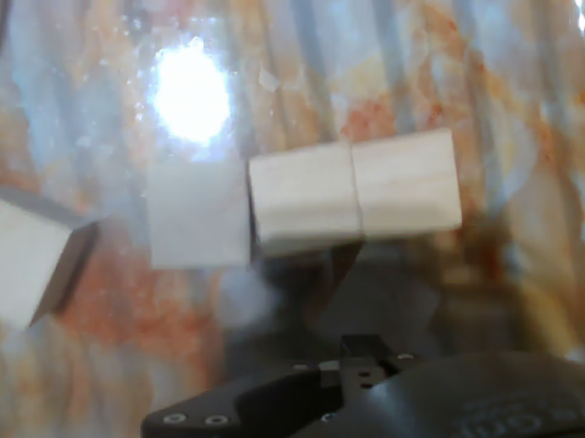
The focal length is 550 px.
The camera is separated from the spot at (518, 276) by 13.2 inches.
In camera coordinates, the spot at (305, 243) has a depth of 10.5 inches.
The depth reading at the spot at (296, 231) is 10.5 inches.
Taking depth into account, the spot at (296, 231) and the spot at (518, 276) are 6.0 inches apart.
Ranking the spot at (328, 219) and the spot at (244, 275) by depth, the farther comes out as the spot at (244, 275).
